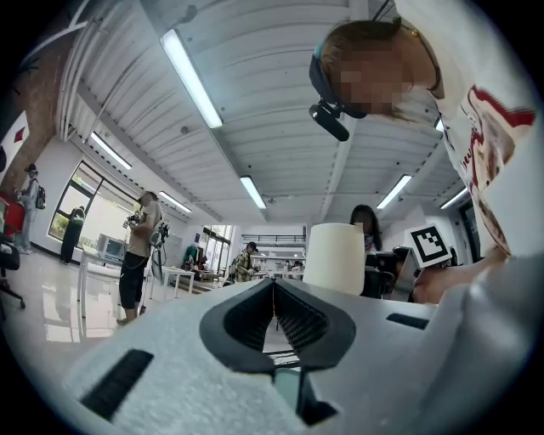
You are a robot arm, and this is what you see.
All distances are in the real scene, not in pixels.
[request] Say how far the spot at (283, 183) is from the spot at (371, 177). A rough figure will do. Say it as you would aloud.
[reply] Seven feet.
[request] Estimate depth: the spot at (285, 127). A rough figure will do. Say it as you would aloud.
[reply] Five feet.
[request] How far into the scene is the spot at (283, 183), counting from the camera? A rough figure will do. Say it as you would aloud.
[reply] Nine feet.
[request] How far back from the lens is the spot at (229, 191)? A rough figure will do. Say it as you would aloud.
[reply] Eleven feet.
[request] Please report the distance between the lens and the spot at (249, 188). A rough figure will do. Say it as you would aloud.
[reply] Eight feet.
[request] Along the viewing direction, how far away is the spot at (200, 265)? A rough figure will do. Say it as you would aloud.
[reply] Sixteen feet.
